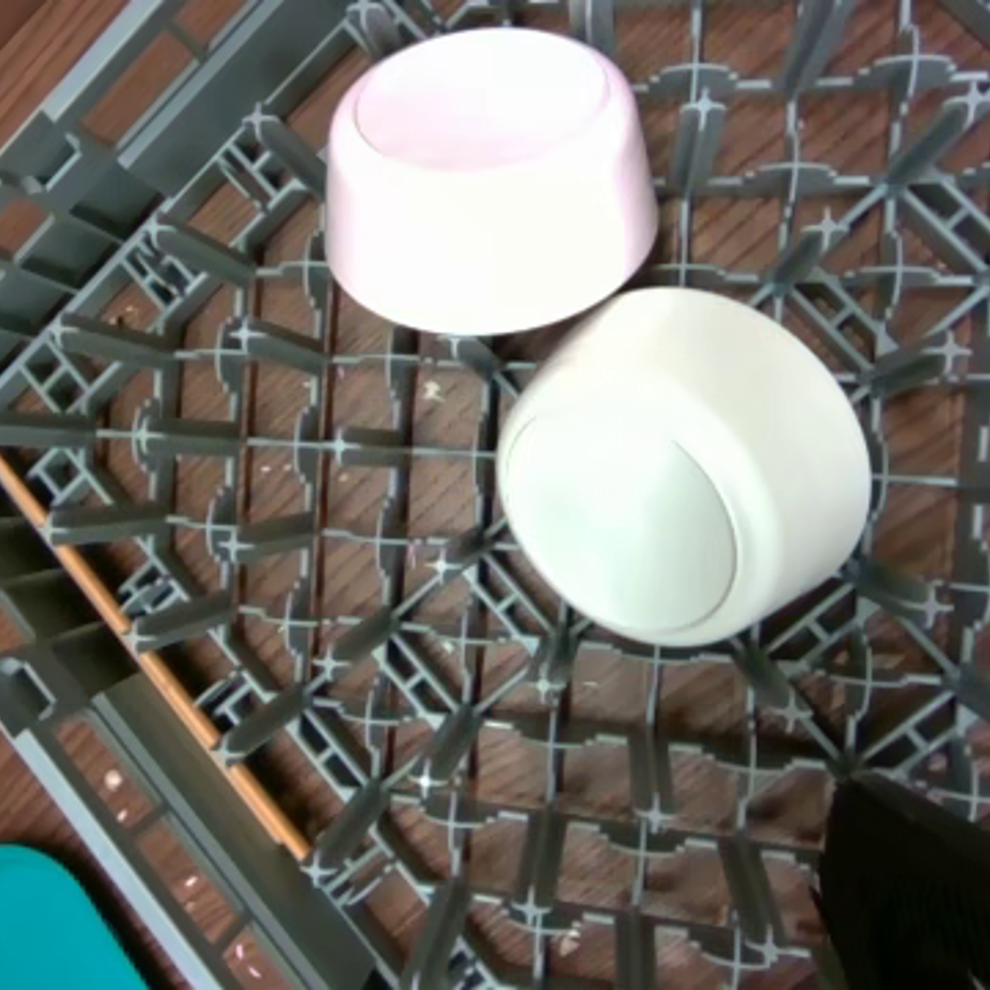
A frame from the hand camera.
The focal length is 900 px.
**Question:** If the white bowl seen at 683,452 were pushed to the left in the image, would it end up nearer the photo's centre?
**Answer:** Yes

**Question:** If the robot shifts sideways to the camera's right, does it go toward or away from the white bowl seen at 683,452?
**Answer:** Toward

